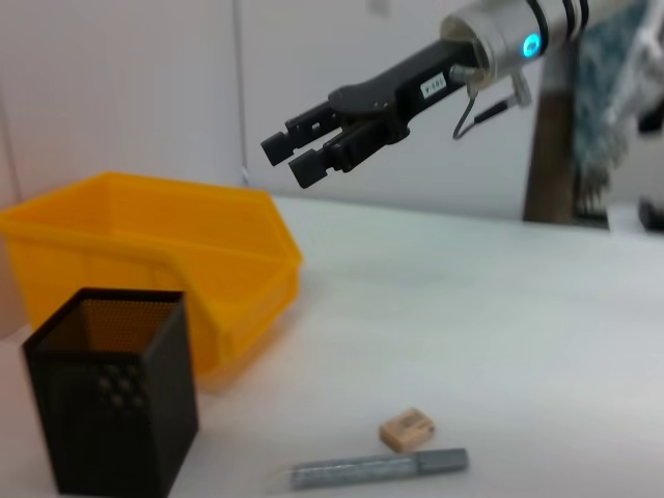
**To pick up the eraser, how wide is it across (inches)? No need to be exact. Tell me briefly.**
1 in wide.

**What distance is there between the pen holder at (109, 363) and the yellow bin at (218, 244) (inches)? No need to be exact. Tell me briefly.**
Looks like 10 in.

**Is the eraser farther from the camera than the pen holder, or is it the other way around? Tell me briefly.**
The eraser, I'd say.

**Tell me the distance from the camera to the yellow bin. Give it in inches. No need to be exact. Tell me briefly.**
I'd estimate 23 in.

